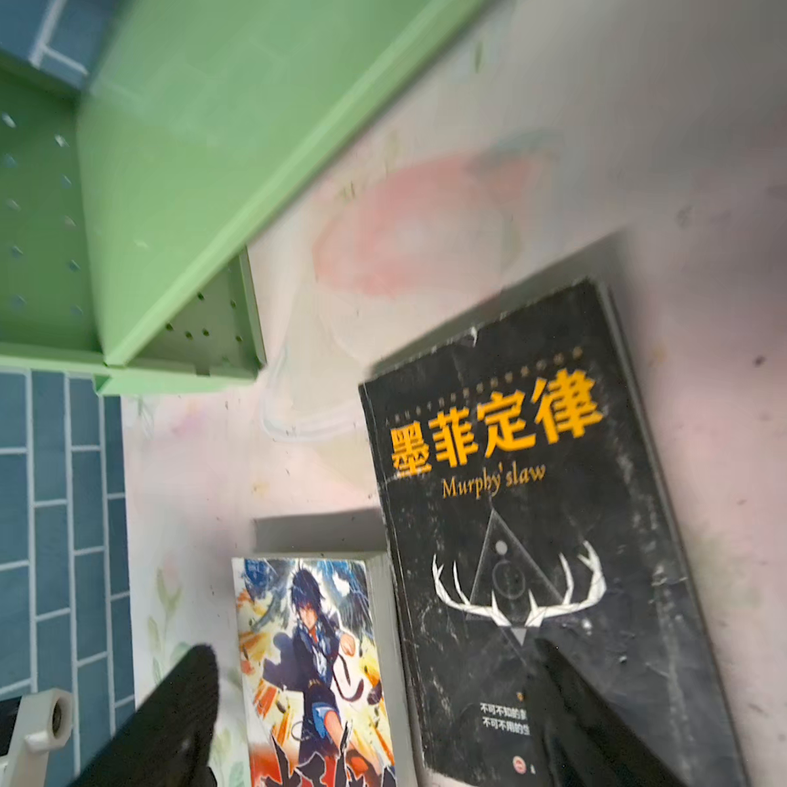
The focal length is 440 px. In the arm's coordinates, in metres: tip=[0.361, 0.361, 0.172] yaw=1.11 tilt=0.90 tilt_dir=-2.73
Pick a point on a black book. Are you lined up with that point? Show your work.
Black book: at (534, 542)
Spot straight below the gripper: (578, 547)
Offset right in the image ≈ -0.019 m
Offset up in the image ≈ -0.002 m
Image right, in the arm's axes = (cos(yaw), sin(yaw)) = (cos(1.11), sin(1.11)) = (0.445, 0.896)
Image up, in the arm's axes = (-sin(yaw), cos(yaw)) = (-0.896, 0.445)
Move = offset right × image right + offset up × image up = -0.019 × (0.445, 0.896) + (-0.002) × (-0.896, 0.445) = (-0.007, -0.018) m
New position = tip + move = (0.361, 0.361) + (-0.007, -0.018) = (0.354, 0.343) m
Distance to move = √((-0.007)² + (-0.018)²) = 0.019 m
Lined up (within 0.02 m)? 0.019 < 0.02, so yes
